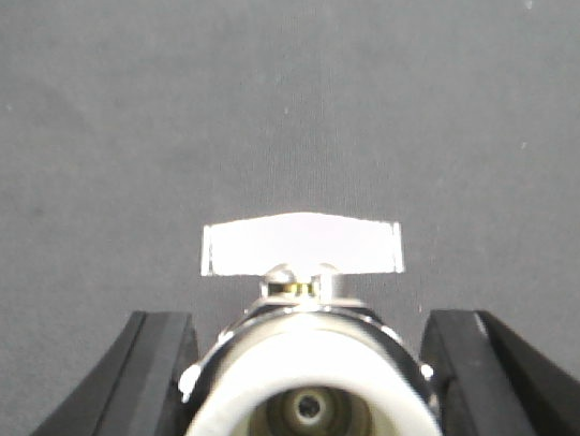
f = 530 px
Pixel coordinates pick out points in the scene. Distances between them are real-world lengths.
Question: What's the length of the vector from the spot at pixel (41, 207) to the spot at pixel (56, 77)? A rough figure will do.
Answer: 18 cm

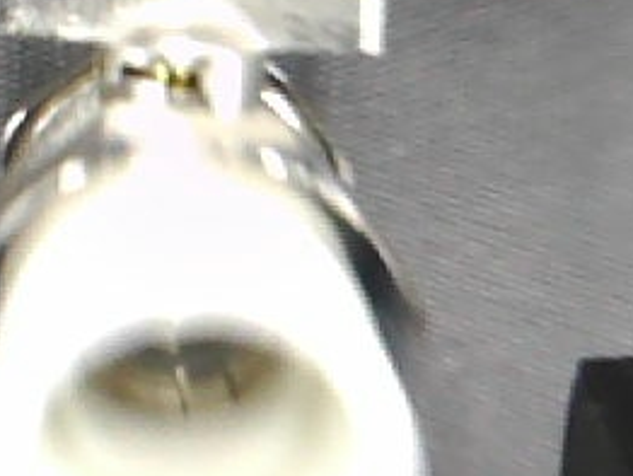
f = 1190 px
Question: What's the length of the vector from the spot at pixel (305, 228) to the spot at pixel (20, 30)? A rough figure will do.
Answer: 5 cm

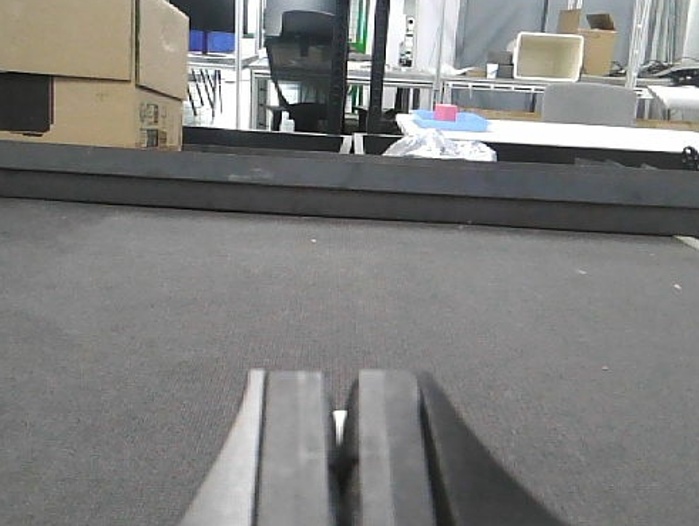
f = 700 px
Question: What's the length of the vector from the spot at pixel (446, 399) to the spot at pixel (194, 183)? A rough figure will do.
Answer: 82 cm

